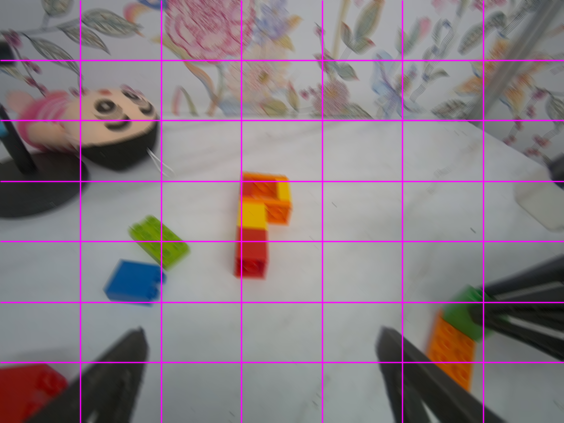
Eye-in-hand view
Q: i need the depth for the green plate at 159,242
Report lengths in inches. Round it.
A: 10 inches
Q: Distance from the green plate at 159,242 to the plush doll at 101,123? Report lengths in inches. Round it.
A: 6 inches
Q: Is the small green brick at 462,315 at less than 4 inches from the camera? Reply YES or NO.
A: NO
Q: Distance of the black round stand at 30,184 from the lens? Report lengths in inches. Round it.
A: 10 inches
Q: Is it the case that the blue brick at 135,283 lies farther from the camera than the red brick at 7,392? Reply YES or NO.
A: YES
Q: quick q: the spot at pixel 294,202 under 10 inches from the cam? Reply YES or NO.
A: NO
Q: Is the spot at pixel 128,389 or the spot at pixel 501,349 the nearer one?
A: The spot at pixel 128,389
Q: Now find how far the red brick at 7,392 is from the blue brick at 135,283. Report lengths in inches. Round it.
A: 4 inches
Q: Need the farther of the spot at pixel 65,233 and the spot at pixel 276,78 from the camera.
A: The spot at pixel 276,78
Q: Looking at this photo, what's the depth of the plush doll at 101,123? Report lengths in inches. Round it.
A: 11 inches
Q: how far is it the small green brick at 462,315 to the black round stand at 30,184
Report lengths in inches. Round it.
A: 19 inches
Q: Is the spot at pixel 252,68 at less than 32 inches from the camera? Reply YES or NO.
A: YES
